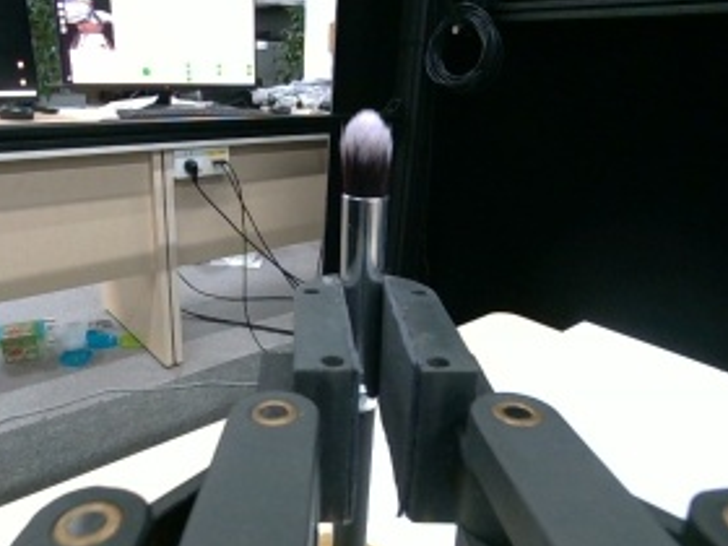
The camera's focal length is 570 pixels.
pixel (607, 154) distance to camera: 116 cm
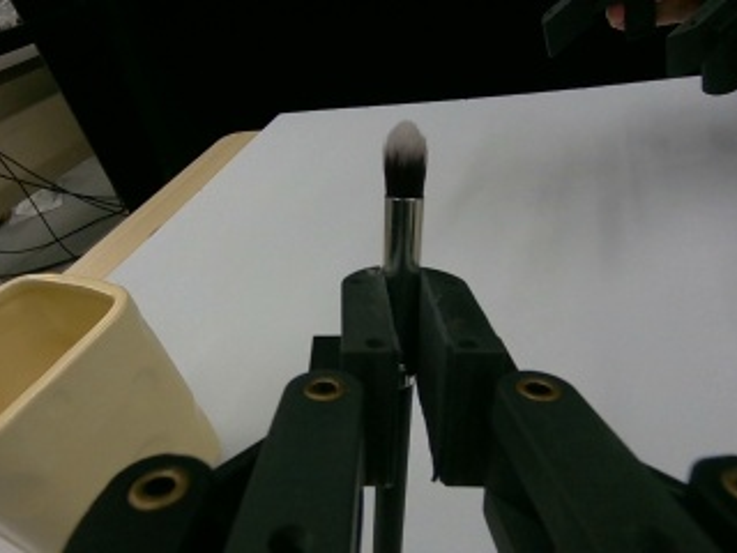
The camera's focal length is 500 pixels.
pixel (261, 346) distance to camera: 33 cm
